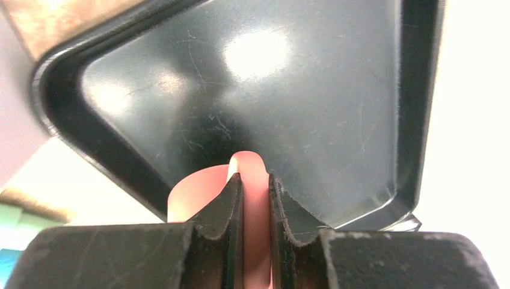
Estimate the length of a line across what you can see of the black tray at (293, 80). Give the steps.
True size ≈ 27.1 cm
Edge pixels: (38, 114), (429, 114)
Apparent size = 429 − 38 = 391 px
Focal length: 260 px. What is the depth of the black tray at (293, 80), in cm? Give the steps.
Depth = focal length × true size / apparent size = 260 × 27.1 / 391 = 18.0 cm
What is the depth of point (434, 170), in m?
0.343
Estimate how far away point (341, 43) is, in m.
0.181
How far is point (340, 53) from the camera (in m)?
0.186
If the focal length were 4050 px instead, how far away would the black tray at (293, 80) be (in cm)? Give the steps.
Depth = focal length × true size / apparent size = 4050 × 27.1 / 391 = 280.7 cm
